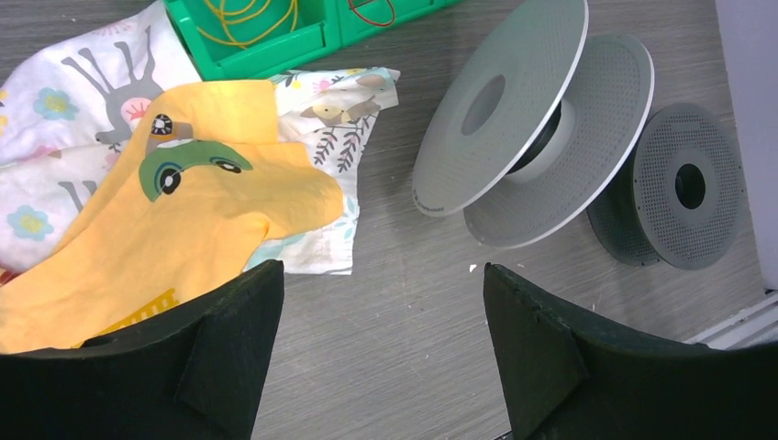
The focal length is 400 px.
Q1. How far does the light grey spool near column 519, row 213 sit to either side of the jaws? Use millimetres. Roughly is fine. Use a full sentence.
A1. Taken left-right from the claw, the light grey spool near column 519, row 213 is located 109 mm to the right.

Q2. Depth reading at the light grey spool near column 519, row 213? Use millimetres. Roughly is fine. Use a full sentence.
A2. The light grey spool near column 519, row 213 sits 322 mm from the camera.

